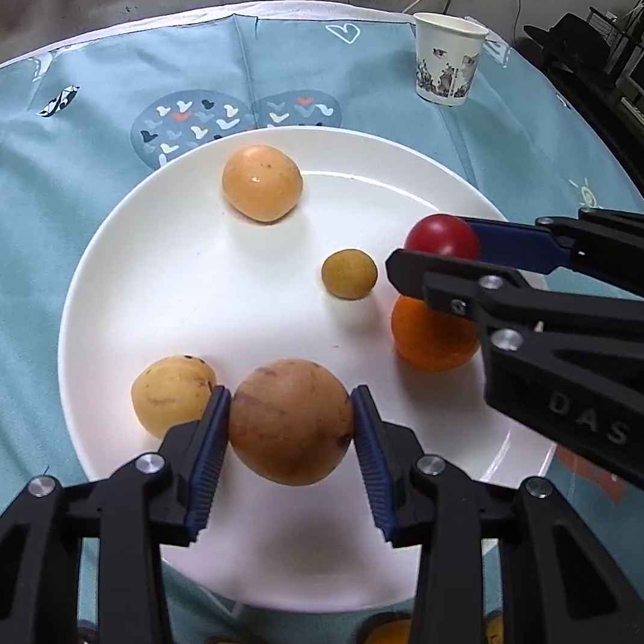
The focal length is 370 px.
Query: Would the orange at (x=431, y=340) need a longer hook than the brown fruit at (x=290, y=416) to pull it in to the camera?
Result: Yes.
Query: To get the orange at (x=431, y=340) sharp after focusing on the brown fruit at (x=290, y=416), would the focus have to move farther out?
Result: Yes.
Query: Does hugging the left side of the frame give less or more clearance from the white plate at (x=176, y=274) than hugging the right side?
Result: Less.
Query: To set a cup down as far from the orange at (x=431, y=340) as possible, which side of the image should it go on, left or right?
Result: Left.
Query: If I'm looking into the lens and want the orange at (x=431, y=340) moved next to the brown fruit at (x=290, y=416), do I move it to my right or left?
Result: Right.
Query: Cropping away the half of the image without the part of the white plate at (x=176, y=274), which half would be kept, right or left?
Result: Left.
